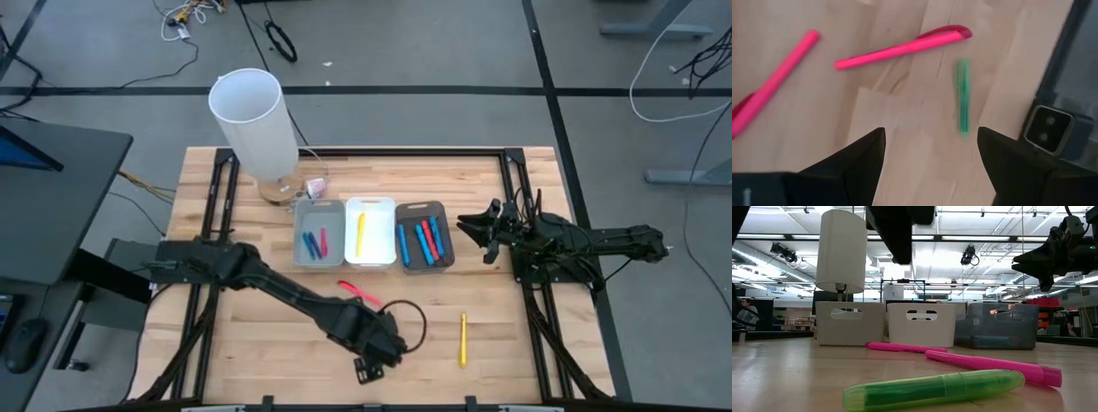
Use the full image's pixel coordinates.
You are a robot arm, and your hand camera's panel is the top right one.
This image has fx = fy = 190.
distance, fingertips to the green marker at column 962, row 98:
0.104 m
